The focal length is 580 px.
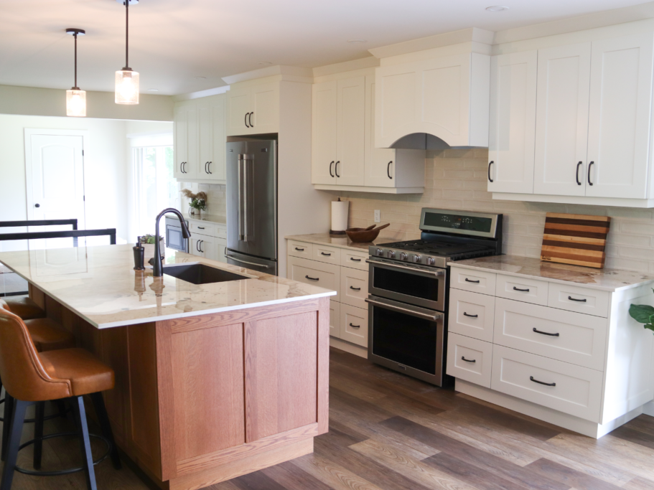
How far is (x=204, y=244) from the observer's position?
660 cm

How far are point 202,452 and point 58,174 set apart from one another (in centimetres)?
723

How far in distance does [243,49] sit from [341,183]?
54.2 inches

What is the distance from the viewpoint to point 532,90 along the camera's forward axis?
3589 mm

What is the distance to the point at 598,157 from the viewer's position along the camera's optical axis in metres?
3.32

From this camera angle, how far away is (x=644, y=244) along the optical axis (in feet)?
11.4

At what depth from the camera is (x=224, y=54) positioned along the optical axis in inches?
175

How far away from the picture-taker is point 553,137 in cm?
351

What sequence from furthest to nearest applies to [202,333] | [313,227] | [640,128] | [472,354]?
1. [313,227]
2. [472,354]
3. [640,128]
4. [202,333]

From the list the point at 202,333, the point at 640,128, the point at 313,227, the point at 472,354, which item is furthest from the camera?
the point at 313,227

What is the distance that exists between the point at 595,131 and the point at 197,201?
503 centimetres

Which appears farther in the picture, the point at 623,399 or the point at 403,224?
the point at 403,224

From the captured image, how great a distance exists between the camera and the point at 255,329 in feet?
8.80

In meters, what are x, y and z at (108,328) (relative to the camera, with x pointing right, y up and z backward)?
(-1.10, -0.42, -2.92)

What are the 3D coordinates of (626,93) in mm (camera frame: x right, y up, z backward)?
(1621, 821, -3188)

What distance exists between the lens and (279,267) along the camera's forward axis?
520 centimetres

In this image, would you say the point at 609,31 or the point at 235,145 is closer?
the point at 609,31

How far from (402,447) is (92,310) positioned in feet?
5.69

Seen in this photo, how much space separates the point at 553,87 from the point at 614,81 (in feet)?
1.15

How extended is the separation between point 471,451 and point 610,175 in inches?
67.0

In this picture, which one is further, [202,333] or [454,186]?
[454,186]

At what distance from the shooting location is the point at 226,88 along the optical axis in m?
6.02

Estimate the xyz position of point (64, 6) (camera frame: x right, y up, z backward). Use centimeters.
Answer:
(-145, 132, -319)
